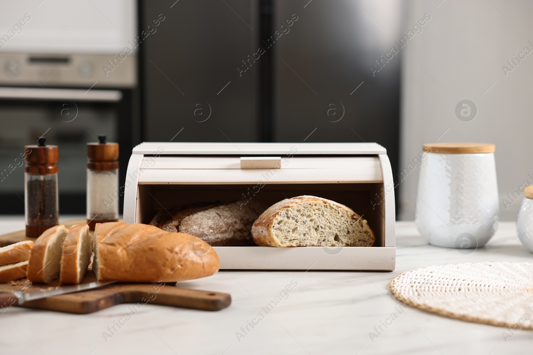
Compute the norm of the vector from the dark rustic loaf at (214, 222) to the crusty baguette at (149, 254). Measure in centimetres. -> 17.6
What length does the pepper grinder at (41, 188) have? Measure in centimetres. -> 15.4
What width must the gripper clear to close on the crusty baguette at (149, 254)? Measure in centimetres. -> 7.4
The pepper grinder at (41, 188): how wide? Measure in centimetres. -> 5.2
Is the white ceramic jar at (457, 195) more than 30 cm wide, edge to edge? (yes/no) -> No
